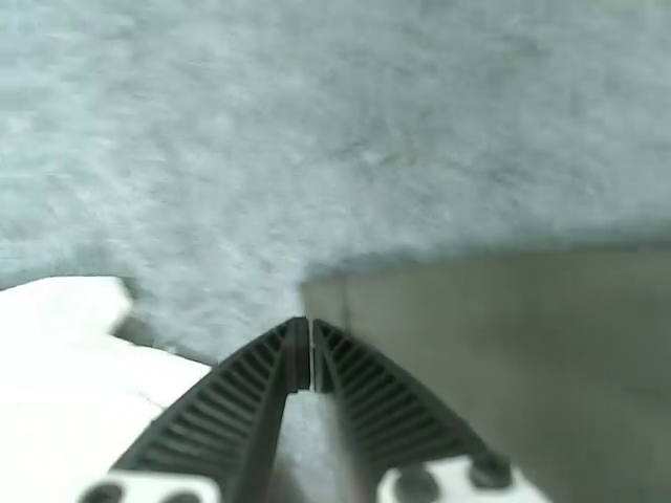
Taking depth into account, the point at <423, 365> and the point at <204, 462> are 12.6 cm apart.
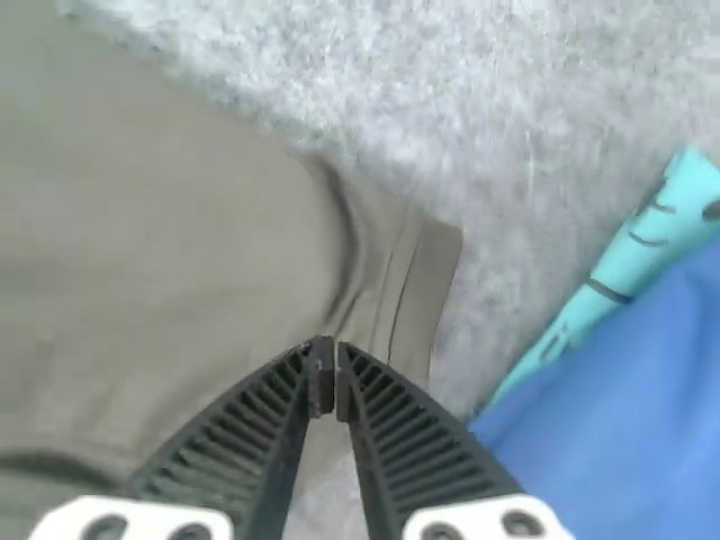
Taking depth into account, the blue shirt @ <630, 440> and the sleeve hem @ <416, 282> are 9.6 cm apart.
